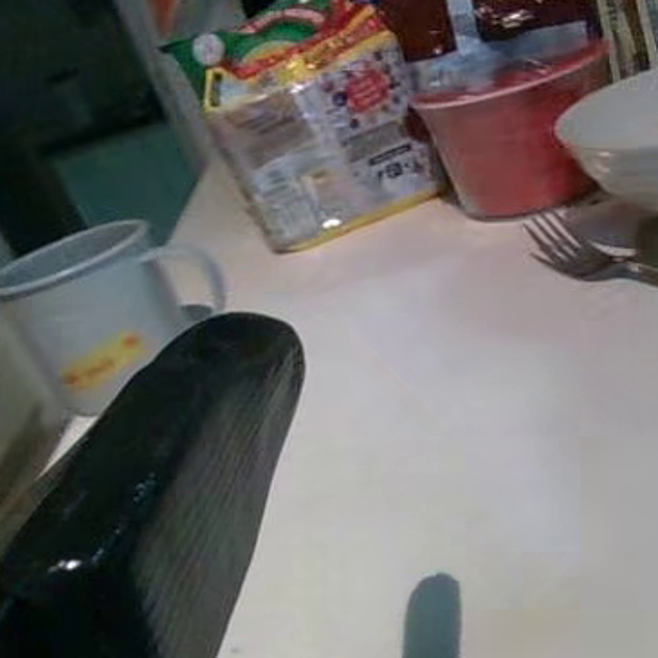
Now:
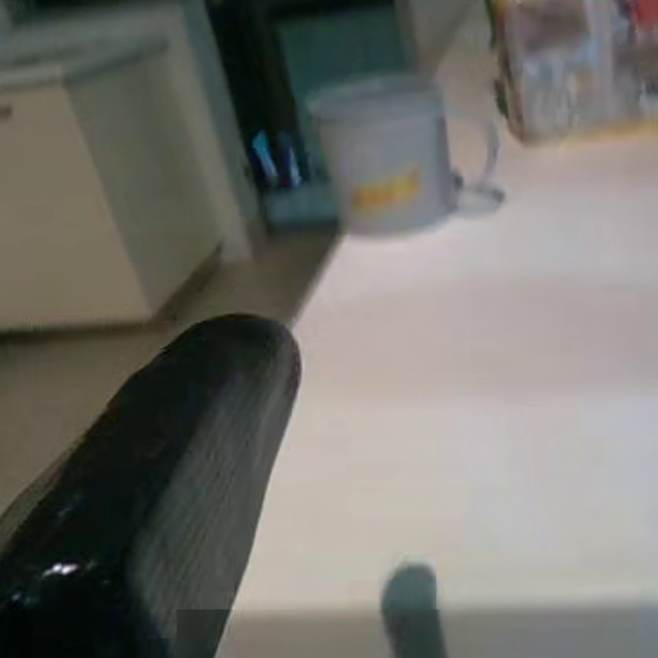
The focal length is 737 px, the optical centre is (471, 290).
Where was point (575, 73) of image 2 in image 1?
[309, 171]
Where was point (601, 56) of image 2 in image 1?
[329, 150]
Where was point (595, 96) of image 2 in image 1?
[337, 190]
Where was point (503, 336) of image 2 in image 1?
hidden
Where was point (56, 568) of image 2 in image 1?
on the gripper
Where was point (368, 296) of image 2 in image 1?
hidden
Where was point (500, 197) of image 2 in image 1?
hidden
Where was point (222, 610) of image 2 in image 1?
on the gripper
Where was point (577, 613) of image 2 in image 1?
out of view
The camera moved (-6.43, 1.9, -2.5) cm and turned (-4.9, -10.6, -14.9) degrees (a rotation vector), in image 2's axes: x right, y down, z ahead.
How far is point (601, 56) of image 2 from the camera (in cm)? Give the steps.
Match in image 1: (329, 150)
Lens distortion: small
Without the rotation = (329, 150) rotated by (4.9, 10.6, 14.9) degrees = (513, 72)
Parallax in x = 513 - 601 = -88 px
Pixels from centre = 513 - 471 = 42 px
Depth = (focal length * move right - pixels from centre * move ahead) / parallax = (737 * (-6.43) - 42 * (-2.5)) / (-88) = (-4738.91 - (-105)) / (-88) = -4633.91 / (-88) = 52.7 cm
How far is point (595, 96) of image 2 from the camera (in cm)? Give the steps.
Match in image 1: (337, 190)
Lens distortion: small
Without the rotation = (337, 190) rotated by (4.9, 10.6, 14.9) degrees = (511, 113)
Parallax in x = 511 - 595 = -84 px
Pixels from centre = 511 - 471 = 40 px
Depth = (focal length * move right - pixels from centre * move ahead) / parallax = (737 * (-6.43) - 40 * (-2.5)) / (-84) = (-4738.91 - (-100)) / (-84) = -4638.91 / (-84) = 55.2 cm
